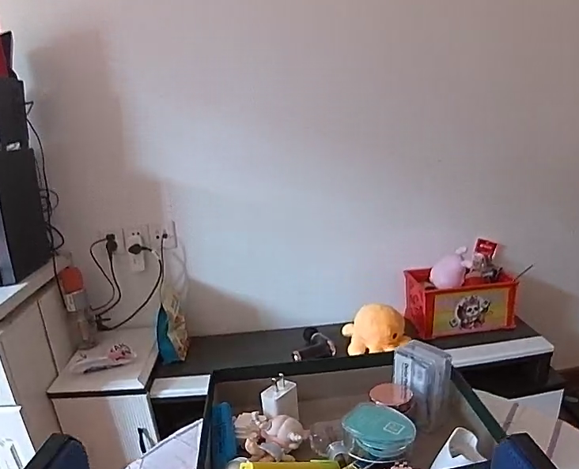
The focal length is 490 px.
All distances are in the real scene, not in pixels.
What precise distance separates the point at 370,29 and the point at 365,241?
69.6 centimetres

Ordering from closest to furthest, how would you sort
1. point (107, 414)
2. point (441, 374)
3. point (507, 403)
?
point (441, 374), point (507, 403), point (107, 414)

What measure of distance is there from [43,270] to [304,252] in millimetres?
821

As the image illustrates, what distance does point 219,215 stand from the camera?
152.5 centimetres

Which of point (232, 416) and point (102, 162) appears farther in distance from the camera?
point (102, 162)

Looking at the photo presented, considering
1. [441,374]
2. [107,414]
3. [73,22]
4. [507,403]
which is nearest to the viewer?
[441,374]

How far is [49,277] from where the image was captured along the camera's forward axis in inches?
52.23

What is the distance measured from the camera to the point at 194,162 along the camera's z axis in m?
1.49

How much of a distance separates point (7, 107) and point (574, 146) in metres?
1.89

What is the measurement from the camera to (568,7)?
1.48 metres

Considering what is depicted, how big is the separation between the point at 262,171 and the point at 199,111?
273mm

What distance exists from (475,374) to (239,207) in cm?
88.2

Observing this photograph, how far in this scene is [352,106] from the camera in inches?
59.05

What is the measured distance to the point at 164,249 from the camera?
5.002ft

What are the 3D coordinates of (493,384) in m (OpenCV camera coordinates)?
(0.604, 0.430, 1.297)

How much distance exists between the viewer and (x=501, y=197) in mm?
1582

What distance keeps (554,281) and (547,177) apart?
0.40m

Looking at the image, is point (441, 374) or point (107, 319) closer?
point (441, 374)

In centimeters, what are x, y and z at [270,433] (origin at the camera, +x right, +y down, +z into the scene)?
(-1.9, 19.9, 45.8)

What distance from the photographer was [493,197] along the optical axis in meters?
1.58

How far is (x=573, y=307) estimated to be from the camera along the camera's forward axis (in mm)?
1680

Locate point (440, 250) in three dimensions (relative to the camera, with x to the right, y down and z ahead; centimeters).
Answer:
(51.2, 4.7, 159.8)

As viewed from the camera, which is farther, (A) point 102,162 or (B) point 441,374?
(A) point 102,162
